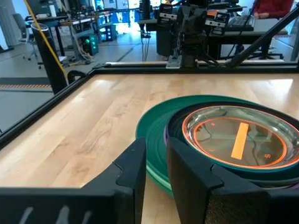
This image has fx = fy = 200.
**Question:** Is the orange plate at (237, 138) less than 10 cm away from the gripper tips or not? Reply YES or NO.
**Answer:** NO

